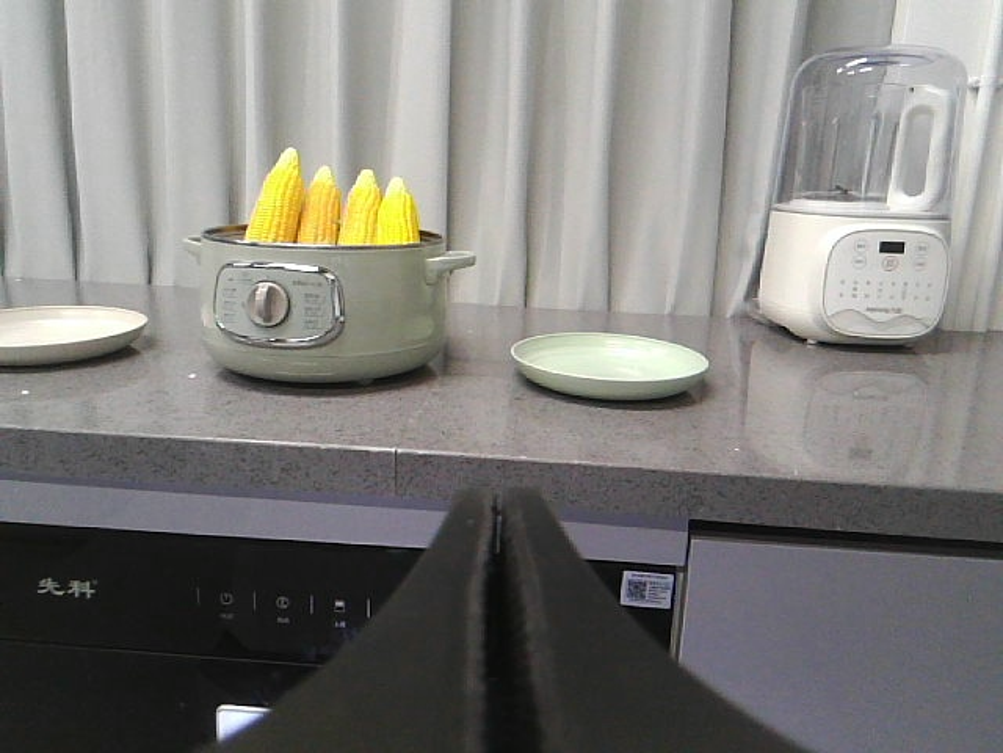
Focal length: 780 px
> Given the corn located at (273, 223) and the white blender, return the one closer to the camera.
The nearer one is the corn.
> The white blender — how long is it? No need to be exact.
Probably 358 millimeters.
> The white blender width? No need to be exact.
Around 221 millimeters across.
